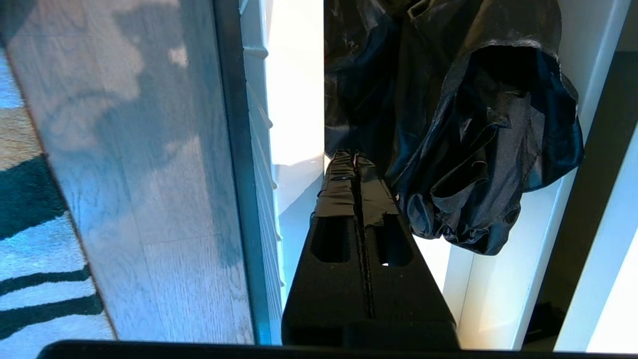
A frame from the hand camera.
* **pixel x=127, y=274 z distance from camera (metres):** 0.55
